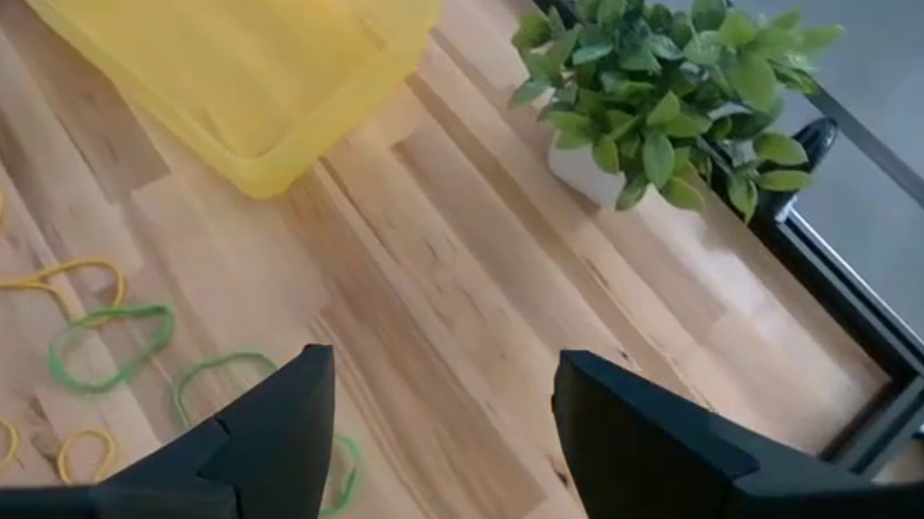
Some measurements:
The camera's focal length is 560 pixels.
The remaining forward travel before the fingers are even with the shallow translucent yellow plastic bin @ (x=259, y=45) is thirty-five centimetres.
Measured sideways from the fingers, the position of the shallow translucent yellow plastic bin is eleven centimetres left.
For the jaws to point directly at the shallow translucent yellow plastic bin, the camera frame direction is up.
